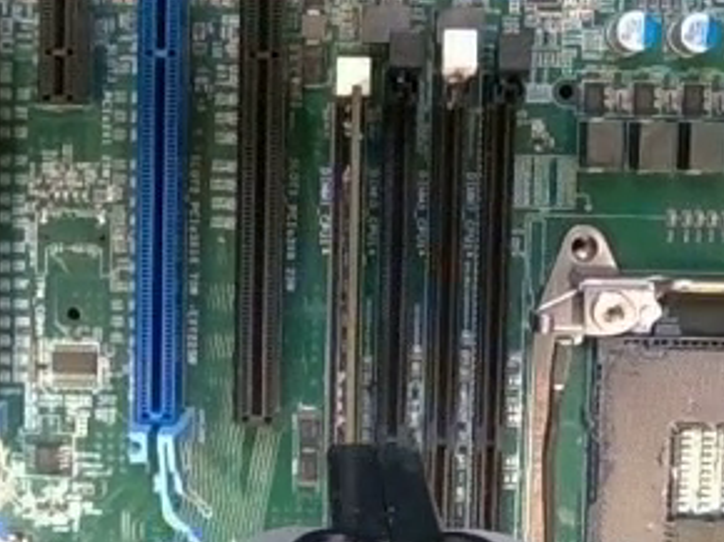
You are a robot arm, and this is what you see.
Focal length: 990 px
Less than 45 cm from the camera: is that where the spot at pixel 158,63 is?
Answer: yes
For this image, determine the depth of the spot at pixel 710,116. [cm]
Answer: 20.6 cm from the camera.
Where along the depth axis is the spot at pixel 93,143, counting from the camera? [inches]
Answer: Looks like 8.0 in.
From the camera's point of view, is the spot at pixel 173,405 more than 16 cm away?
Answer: yes
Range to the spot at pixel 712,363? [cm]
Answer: About 21.3 cm from the camera.
